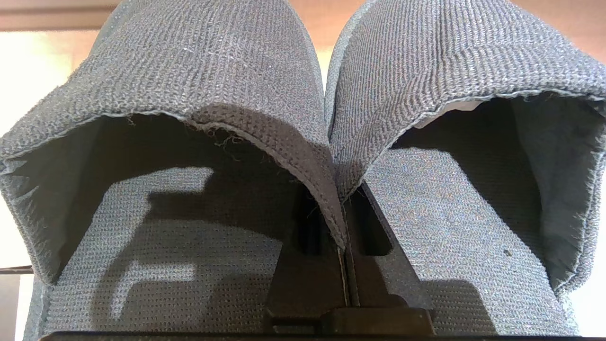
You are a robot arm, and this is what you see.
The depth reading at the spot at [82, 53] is 68.0 centimetres.
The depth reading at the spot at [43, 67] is 68.0 centimetres.
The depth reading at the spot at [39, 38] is 68.8 centimetres.
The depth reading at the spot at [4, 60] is 68.4 centimetres.
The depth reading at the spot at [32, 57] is 68.3 centimetres.
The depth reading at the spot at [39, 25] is 67.9 centimetres.
